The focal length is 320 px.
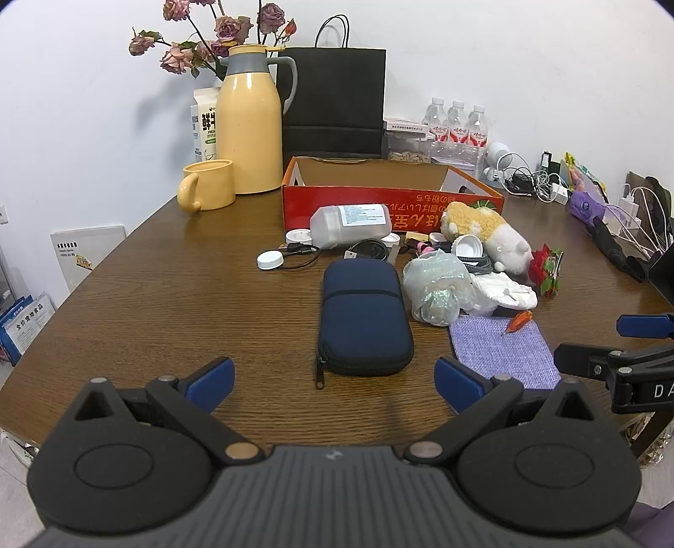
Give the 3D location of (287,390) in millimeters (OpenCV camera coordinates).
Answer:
(-34, 77, 212)

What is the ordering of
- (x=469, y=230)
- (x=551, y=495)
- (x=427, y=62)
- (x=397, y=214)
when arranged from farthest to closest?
1. (x=427, y=62)
2. (x=397, y=214)
3. (x=469, y=230)
4. (x=551, y=495)

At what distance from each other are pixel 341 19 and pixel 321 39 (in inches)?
3.16

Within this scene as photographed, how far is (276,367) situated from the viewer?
0.755 ft

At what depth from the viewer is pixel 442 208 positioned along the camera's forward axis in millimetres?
420

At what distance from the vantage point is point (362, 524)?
40 millimetres

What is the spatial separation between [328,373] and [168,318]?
16.6 centimetres

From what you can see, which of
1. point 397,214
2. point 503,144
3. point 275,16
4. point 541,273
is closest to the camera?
point 541,273

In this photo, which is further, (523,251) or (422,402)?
(523,251)

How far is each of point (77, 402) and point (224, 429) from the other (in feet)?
0.164

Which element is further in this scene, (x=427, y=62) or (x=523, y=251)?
(x=427, y=62)

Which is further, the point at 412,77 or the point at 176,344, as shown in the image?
the point at 412,77

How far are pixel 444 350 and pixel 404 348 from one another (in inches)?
2.00

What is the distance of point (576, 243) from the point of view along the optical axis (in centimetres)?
48.5

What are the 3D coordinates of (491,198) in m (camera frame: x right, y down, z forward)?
(0.231, -0.122, 0.414)

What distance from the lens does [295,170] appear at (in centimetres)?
54.7

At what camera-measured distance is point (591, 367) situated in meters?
0.131

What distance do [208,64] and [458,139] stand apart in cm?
66.0

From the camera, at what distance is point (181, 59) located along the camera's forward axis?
0.468 metres

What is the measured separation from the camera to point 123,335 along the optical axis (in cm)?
24.6

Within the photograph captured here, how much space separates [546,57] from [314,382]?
3.608 ft

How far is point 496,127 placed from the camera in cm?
76.4

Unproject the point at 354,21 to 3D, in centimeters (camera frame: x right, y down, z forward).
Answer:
(4.9, -67.6, 61.3)
